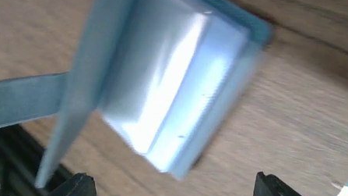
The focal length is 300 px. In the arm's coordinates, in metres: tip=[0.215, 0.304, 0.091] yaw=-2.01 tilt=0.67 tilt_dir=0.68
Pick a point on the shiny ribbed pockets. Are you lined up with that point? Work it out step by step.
Shiny ribbed pockets: at (172, 74)
Spot straight below the gripper: (261, 128)
Error right in the picture ≈ -0.040 m
Error up in the picture ≈ 0.028 m
Picture right, in the arm's axes = (cos(yaw), sin(yaw)) = (cos(-2.01), sin(-2.01)) = (-0.425, -0.905)
Picture up, in the arm's axes = (-sin(yaw), cos(yaw)) = (0.905, -0.425)
Move = error right × picture right + error up × picture up = -0.040 × (-0.425, -0.905) + 0.028 × (0.905, -0.425) = (0.042, 0.024) m
Goal = tip + move = (0.215, 0.304) + (0.042, 0.024) = (0.257, 0.328) m
Distance to move = √(0.042² + 0.024²) = 0.048 m
Lined up (within 0.02 m)? 0.048 ≥ 0.02, so no
